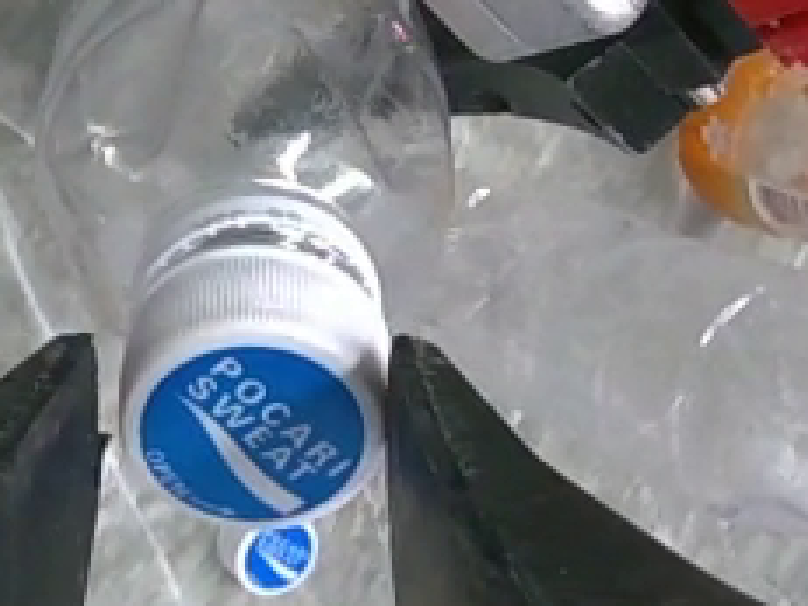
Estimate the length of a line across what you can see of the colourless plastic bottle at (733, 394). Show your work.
Real span ≈ 5.9 cm
Endpoints: (698, 496), (778, 267)
Span in pixels = √((778 - 698)² + (496 - 267)²) = 243 px
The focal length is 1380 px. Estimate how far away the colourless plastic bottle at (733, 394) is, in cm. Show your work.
Distance = focal length × real span / span in pixels = 1380 × 5.9 / 243 = 33.5 cm
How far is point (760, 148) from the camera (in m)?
0.45
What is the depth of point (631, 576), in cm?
8.3
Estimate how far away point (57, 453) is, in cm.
12.3
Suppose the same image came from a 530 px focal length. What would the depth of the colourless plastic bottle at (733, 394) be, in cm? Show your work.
Distance = focal length × real span / span in pixels = 530 × 5.9 / 243 = 12.9 cm
